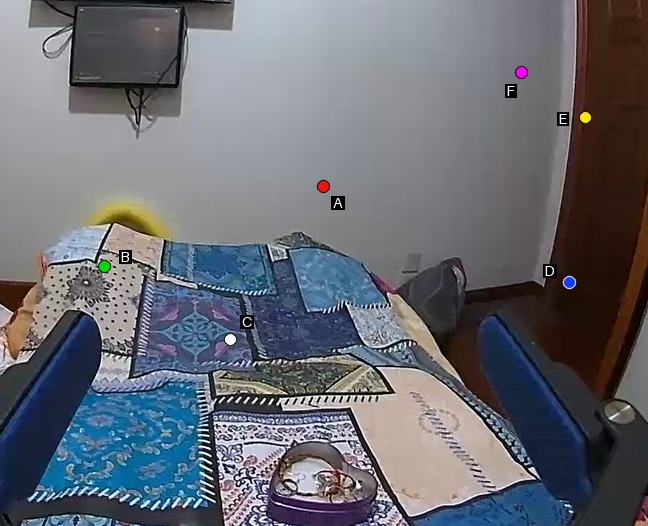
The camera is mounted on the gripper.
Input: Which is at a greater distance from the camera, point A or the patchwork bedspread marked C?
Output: point A
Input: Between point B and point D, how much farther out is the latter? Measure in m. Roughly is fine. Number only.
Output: 1.3
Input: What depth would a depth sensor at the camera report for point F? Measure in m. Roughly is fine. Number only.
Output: 1.9
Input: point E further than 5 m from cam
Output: No.
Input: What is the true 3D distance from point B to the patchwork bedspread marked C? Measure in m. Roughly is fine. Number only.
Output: 0.3
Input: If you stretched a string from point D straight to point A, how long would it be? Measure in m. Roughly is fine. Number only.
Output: 1.4
